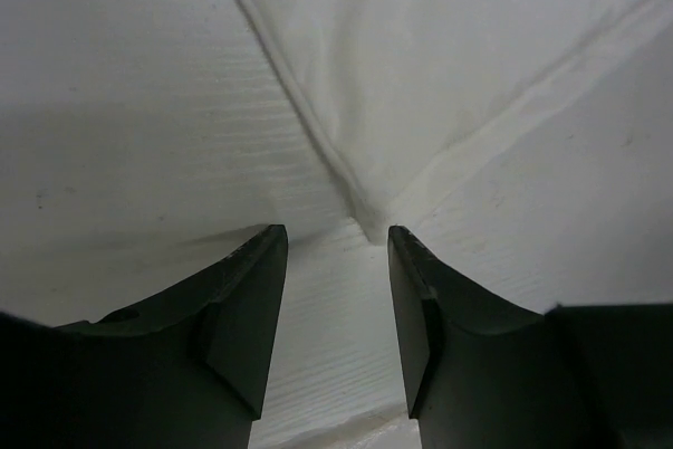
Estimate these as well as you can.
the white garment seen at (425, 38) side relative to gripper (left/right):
right
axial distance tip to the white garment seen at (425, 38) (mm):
62
